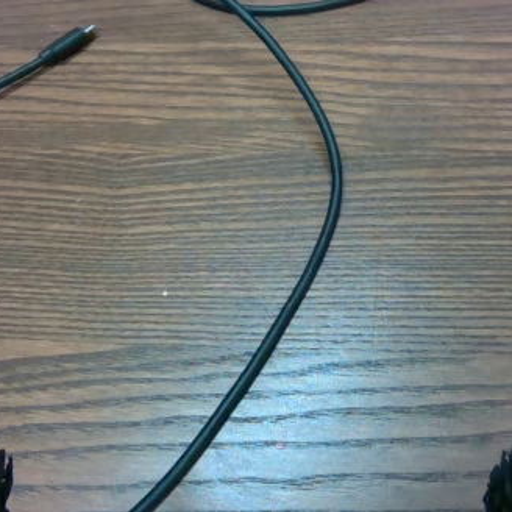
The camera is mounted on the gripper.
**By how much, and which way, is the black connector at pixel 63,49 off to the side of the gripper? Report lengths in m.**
0.103 m left

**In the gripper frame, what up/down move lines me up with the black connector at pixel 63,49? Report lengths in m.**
0.071 m up

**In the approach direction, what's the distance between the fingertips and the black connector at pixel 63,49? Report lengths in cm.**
21.2 cm

